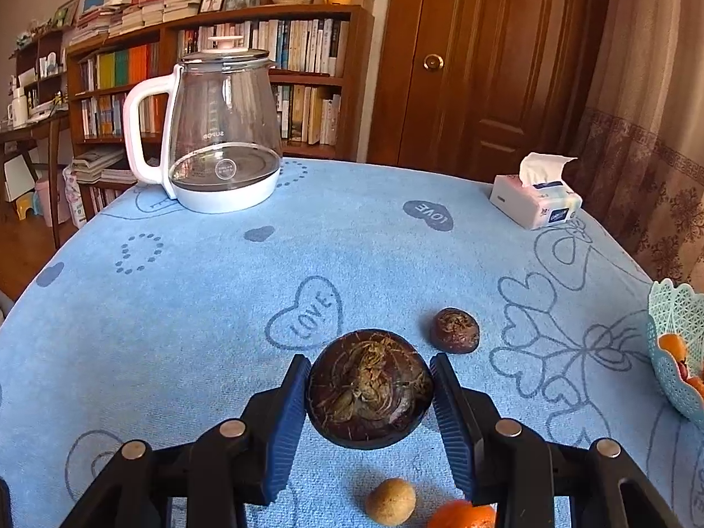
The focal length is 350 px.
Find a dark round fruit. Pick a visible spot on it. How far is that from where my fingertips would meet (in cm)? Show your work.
Where the fingertips would meet: at (369, 363), depth ≈ 13.1 cm
Dark round fruit: at (368, 393), depth ≈ 10.0 cm
Ahead = object depth - fingertip depth = 10.0 - 13.1 = -3.1 cm
Right of the fingertips ≈ 0.0 cm
Down from the fingertips ≈ 0.2 cm
Straight-line distance = √(ahead² + right² + down²) = √((-3.1)² + 0.0² + 0.2²) = 3.1 cm
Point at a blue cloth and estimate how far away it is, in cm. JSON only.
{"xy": [169, 312], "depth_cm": 24.3}
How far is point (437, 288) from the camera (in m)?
0.317
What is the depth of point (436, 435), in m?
0.200
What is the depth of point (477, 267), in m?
0.353
